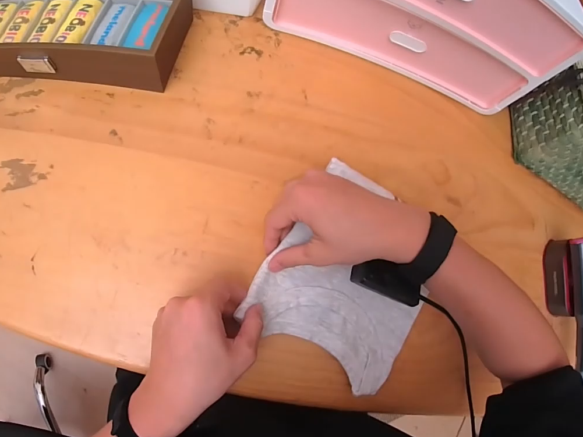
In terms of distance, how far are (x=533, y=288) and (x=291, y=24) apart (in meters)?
0.500

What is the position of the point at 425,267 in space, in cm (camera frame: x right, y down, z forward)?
(11.4, 3.9, 28.5)

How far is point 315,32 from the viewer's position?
405 millimetres

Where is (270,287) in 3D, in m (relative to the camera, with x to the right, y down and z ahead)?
(-0.020, 0.068, 0.348)

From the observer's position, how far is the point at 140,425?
0.232 metres

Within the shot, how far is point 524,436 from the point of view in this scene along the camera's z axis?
1.864 feet

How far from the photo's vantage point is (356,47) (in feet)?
1.354

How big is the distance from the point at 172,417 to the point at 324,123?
0.341 m

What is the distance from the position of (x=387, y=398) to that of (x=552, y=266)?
32.7 cm

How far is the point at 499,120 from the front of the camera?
0.475 meters

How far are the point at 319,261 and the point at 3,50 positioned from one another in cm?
42.5

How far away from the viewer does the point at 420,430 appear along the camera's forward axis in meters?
1.098

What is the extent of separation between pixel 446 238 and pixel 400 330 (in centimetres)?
14.1

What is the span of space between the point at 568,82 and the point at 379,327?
417 mm

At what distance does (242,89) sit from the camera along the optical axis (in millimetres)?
391

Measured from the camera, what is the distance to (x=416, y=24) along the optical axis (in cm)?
35.8

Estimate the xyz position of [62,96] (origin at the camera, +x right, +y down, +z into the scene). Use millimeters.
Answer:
(-266, -153, 344)

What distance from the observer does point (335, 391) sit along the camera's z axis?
1.179ft
